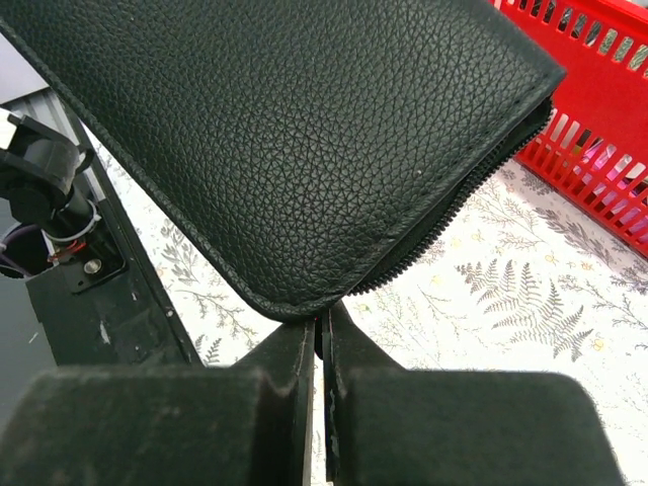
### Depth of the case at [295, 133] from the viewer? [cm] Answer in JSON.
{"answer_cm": 10.4}

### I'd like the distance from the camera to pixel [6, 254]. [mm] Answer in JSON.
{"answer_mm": 503}

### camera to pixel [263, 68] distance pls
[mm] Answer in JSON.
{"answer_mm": 108}

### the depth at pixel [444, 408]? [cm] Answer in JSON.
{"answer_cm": 3.2}

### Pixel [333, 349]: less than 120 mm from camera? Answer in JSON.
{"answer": true}

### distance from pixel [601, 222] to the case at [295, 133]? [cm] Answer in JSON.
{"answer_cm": 51.8}

